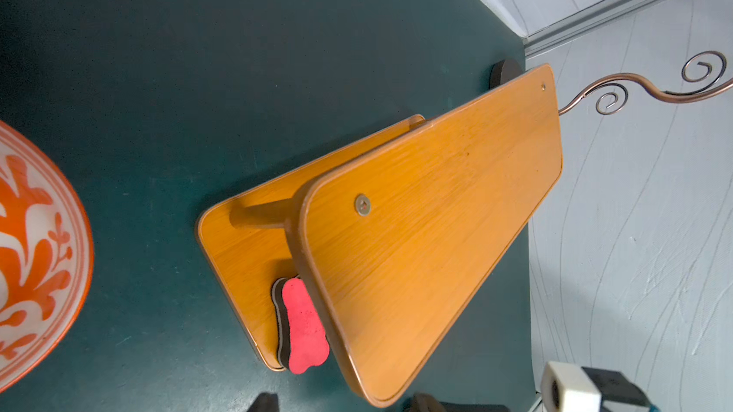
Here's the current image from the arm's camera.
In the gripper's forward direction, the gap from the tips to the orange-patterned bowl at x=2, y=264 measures 0.057 m.
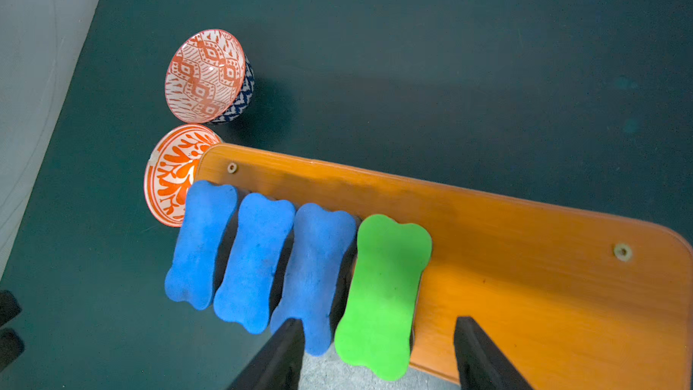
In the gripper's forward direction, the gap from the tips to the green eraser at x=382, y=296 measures 0.035 m.
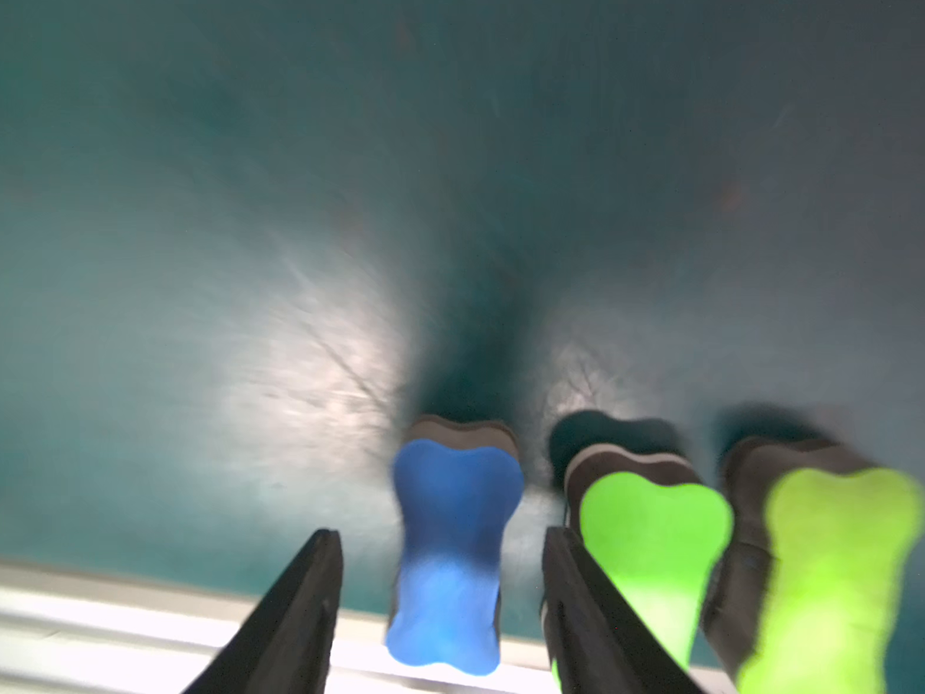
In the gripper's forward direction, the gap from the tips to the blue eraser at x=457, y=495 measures 0.019 m.
